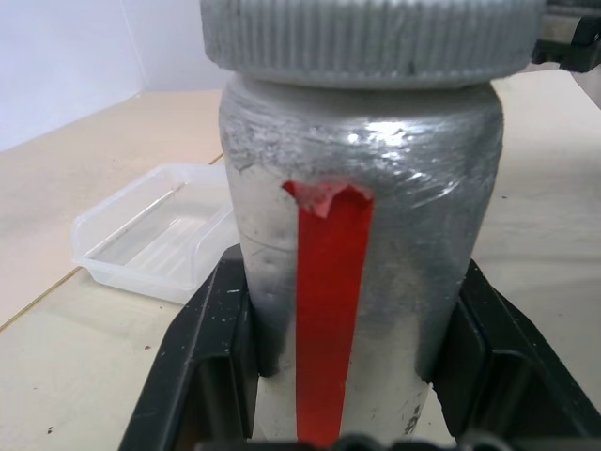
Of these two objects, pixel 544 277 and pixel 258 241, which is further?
pixel 544 277

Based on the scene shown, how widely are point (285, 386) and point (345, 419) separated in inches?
0.56

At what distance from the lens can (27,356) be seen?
20.3cm

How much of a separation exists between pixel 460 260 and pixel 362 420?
0.041 metres

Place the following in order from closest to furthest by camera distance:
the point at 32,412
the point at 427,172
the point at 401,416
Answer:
the point at 427,172 < the point at 401,416 < the point at 32,412

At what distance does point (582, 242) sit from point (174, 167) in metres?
0.292

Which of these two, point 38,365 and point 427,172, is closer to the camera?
point 427,172

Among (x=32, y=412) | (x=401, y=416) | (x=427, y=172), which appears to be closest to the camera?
(x=427, y=172)

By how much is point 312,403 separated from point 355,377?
0.035 ft

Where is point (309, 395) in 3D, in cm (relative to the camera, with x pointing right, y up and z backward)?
(0.1, -3.3, -7.1)

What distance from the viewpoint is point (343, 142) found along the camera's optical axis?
2.10 inches

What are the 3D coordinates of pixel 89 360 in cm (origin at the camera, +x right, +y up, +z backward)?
(-11.4, -7.1, -19.5)

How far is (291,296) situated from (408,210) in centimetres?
2.4

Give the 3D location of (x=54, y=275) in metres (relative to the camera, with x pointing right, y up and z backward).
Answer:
(-0.179, -0.036, -0.263)

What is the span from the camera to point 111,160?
46.5 cm

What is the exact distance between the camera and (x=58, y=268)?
27.0cm

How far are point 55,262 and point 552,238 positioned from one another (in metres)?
0.348

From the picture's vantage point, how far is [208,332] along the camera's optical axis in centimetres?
6.2

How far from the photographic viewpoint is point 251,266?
0.215 ft

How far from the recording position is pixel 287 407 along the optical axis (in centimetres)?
8.0

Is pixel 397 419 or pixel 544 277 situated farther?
pixel 544 277

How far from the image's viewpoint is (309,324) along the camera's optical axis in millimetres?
61

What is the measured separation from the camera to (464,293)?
70 mm
